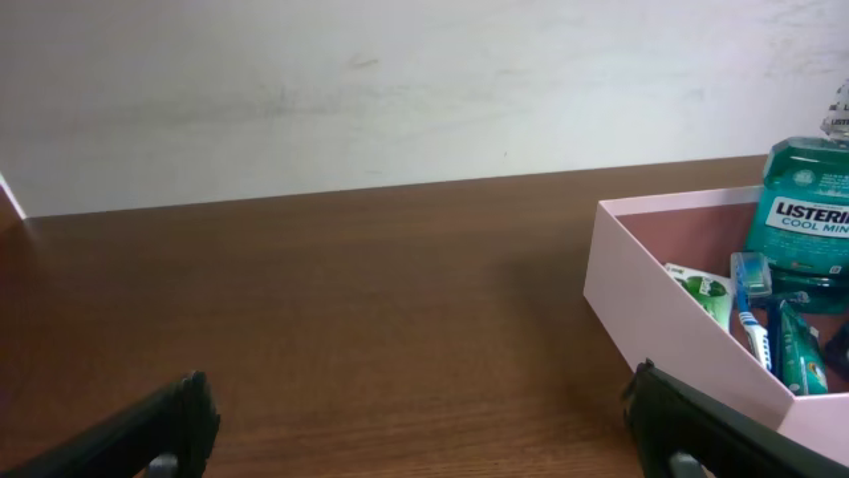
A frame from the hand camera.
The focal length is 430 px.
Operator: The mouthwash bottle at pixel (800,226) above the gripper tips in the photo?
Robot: Yes.
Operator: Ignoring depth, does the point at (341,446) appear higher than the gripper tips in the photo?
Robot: No.
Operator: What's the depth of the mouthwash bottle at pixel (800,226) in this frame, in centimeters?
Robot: 32.2 centimetres from the camera.
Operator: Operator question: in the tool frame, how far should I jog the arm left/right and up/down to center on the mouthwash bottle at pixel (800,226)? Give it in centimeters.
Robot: Move 28.4 centimetres to the right and 6.0 centimetres down.
